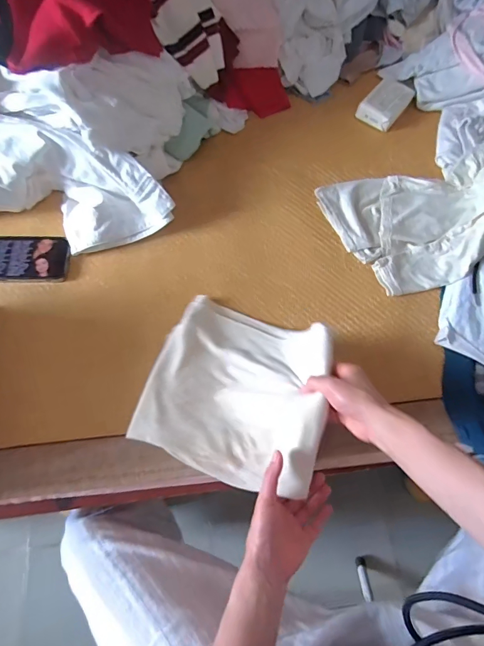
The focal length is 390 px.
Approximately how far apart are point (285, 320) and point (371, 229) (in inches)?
8.46

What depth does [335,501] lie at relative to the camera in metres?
0.917

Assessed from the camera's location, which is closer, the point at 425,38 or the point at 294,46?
the point at 294,46

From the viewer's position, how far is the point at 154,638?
407 millimetres

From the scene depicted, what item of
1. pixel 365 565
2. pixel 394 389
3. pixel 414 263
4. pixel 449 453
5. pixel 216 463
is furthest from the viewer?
pixel 365 565

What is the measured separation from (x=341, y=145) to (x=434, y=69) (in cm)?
21.9

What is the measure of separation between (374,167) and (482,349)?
0.356m

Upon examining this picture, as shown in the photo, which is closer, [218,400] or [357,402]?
[357,402]

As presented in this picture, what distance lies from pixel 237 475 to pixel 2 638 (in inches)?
32.75

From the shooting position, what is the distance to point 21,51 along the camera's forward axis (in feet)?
1.654

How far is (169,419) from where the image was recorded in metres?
0.484

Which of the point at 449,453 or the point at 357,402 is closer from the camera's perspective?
the point at 449,453

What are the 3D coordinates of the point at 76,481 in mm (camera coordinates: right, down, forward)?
(-203, 195, 480)

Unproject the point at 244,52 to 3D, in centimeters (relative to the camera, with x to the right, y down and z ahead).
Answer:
(0.4, -47.6, 68.9)

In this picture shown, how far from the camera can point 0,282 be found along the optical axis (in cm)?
56.9

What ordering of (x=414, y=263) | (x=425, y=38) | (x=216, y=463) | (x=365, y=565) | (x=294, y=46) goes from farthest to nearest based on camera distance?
(x=365, y=565), (x=425, y=38), (x=294, y=46), (x=414, y=263), (x=216, y=463)

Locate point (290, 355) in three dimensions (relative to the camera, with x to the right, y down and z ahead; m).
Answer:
(0.066, 0.044, 0.532)

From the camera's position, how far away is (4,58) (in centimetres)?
51.1

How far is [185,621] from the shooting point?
16.46 inches

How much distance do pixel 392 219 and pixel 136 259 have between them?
1.347 feet

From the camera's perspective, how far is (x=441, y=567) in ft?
1.651

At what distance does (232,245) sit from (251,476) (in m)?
0.340

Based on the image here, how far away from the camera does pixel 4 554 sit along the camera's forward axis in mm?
900
